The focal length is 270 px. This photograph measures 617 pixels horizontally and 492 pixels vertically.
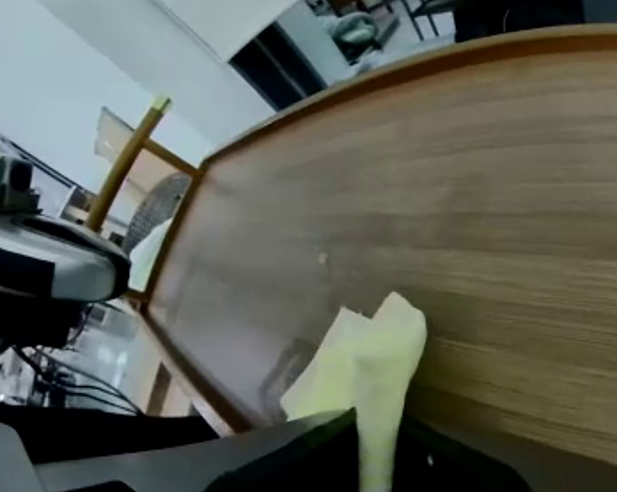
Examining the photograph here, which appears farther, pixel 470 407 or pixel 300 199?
pixel 300 199

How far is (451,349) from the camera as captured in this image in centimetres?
9.2

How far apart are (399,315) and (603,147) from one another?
0.420 feet

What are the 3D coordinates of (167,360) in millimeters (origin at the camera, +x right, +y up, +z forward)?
(-149, -111, 256)

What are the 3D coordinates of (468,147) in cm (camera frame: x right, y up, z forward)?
(8.5, 5.7, 12.8)

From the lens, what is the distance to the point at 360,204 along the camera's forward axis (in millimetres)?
169

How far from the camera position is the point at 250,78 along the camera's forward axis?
0.826 meters

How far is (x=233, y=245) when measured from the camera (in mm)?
275

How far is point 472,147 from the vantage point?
0.417 ft

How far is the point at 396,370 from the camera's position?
99 mm

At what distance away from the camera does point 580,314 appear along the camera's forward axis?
0.062 meters

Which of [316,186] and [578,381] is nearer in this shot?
[578,381]

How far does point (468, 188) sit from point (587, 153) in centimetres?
6.1

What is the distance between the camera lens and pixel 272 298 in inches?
7.59

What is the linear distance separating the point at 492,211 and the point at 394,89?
0.487 feet

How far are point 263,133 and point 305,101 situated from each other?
0.291 ft

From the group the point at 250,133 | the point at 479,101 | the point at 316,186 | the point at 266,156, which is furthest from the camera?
the point at 250,133

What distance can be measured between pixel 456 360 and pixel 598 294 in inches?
2.40

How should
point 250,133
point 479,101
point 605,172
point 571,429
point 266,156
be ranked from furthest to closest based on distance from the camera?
point 250,133 → point 266,156 → point 479,101 → point 605,172 → point 571,429

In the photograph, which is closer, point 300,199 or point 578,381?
point 578,381

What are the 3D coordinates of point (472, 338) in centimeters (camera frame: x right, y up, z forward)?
(6.3, -3.6, 8.8)

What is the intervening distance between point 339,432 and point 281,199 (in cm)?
20.1

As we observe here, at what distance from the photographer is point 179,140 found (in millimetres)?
848
